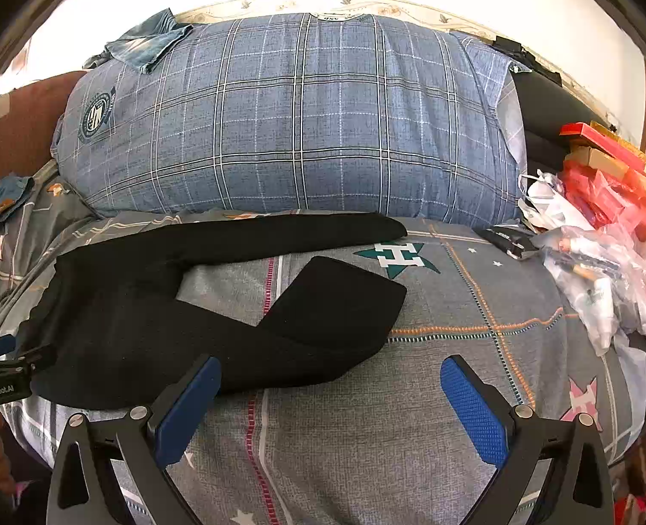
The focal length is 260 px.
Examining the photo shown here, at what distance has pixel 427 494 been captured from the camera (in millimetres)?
116

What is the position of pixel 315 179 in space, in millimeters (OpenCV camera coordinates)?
(-15, -150, 459)

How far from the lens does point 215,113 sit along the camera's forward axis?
16.64 inches

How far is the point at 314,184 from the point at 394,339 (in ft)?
1.07

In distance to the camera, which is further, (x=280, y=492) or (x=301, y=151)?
(x=301, y=151)

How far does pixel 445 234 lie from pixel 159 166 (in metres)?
0.57

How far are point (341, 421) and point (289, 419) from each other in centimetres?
3.8

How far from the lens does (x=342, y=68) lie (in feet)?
1.28

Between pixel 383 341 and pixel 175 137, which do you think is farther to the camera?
pixel 175 137

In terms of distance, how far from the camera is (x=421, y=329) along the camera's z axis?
234 millimetres

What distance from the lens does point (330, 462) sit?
5.58 inches

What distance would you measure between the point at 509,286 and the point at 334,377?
0.866ft

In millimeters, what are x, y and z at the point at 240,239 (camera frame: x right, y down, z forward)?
(-105, -29, 323)

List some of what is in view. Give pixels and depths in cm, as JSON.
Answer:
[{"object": "grey bedspread", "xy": [366, 455], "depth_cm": 14.5}, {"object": "blue plaid pillow", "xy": [289, 113], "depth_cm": 42.0}]

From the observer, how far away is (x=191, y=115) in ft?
1.39

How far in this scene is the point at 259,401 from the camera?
0.17 metres

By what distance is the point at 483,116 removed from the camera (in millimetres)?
398

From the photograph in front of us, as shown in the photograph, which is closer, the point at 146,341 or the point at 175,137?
the point at 146,341
